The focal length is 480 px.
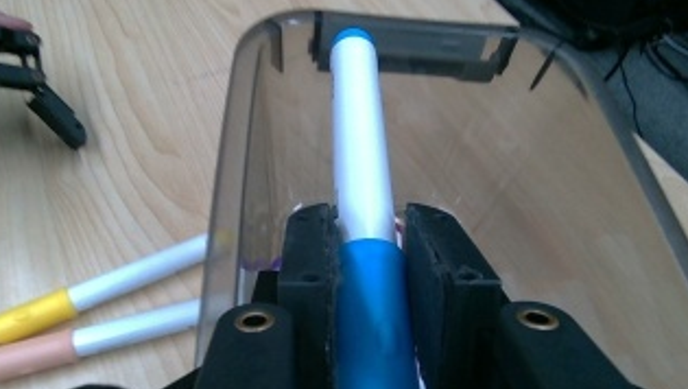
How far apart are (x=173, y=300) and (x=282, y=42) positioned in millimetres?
152

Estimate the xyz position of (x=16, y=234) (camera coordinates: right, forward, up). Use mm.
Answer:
(-193, 272, -24)

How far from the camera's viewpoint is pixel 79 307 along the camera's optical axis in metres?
0.241

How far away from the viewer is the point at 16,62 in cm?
34.3

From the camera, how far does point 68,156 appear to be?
1.011 feet

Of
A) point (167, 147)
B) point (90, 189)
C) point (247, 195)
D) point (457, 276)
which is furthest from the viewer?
point (167, 147)

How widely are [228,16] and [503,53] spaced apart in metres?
0.263

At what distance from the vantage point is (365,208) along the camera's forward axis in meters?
0.114

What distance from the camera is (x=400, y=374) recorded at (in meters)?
0.085

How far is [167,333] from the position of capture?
9.55 inches

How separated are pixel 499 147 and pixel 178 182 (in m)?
0.200

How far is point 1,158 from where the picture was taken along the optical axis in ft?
0.986

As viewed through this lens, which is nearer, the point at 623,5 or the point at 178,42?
the point at 178,42

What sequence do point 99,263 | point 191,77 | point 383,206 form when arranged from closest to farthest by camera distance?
point 383,206 < point 99,263 < point 191,77

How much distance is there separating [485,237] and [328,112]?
0.127 m

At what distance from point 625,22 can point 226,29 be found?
1.482 metres

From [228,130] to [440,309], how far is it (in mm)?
120

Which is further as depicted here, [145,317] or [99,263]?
[99,263]

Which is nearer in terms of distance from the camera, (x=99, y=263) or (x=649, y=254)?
(x=649, y=254)

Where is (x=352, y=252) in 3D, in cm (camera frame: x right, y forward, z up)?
(0.2, 10.0, -1.2)

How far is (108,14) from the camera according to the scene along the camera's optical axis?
0.392 m

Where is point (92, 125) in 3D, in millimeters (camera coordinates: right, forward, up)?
(-174, 325, 48)

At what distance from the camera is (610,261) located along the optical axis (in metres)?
0.197
